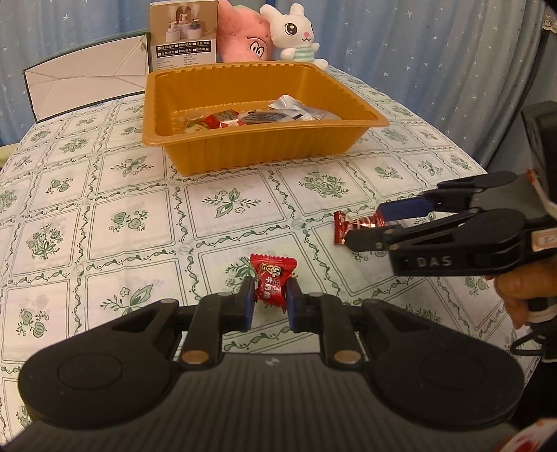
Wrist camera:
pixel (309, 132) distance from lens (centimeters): 25.6
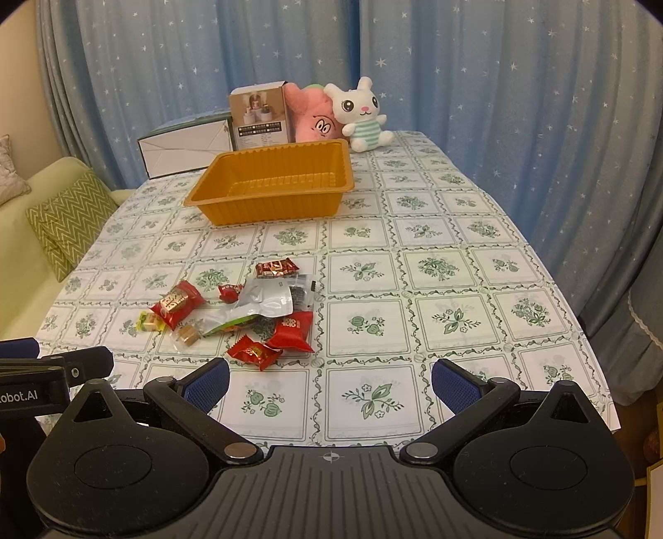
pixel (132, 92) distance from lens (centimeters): 92.3
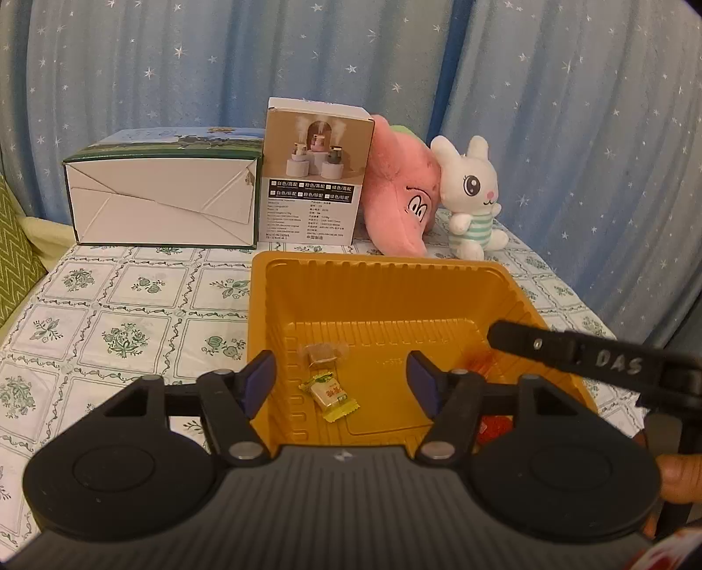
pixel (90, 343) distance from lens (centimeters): 23.9
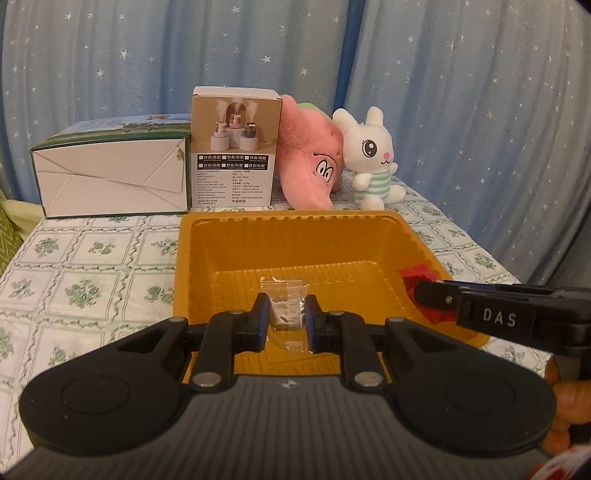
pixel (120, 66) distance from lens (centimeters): 52.5
